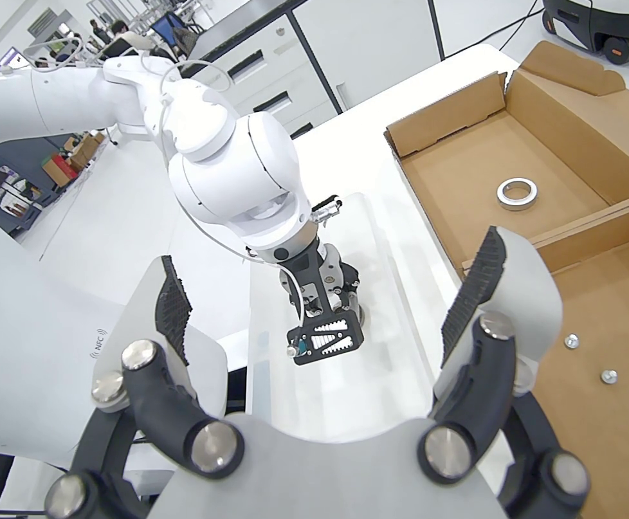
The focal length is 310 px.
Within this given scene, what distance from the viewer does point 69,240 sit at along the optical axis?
3.195 meters

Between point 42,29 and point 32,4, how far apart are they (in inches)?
15.95

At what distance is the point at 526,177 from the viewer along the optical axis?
41.7 centimetres

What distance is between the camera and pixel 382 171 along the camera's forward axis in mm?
572

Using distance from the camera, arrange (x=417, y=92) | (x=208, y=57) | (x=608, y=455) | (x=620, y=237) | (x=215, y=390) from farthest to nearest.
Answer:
(x=208, y=57)
(x=417, y=92)
(x=215, y=390)
(x=620, y=237)
(x=608, y=455)

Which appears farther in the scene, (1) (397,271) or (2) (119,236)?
(2) (119,236)

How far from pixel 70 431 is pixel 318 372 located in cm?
29.5

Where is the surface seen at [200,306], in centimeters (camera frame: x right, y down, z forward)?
(-63.1, 25.3, 173.5)

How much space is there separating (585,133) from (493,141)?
144mm

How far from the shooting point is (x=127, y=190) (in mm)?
3151

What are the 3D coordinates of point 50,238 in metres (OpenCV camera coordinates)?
(-2.929, -0.227, 3.477)

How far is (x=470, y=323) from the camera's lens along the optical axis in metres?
0.080

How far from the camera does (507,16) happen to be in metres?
1.750

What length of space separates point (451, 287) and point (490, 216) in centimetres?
12.3

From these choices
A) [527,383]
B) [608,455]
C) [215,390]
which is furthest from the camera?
[215,390]

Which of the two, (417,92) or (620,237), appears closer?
(620,237)

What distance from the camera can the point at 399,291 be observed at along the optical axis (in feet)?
1.412

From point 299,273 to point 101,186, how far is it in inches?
165.99

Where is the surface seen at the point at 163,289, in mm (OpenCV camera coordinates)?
(-50, 10, 104)

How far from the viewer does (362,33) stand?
0.844m

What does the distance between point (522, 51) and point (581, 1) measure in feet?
1.243

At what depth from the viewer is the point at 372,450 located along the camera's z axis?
5.8 cm

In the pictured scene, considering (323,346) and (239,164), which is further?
(323,346)
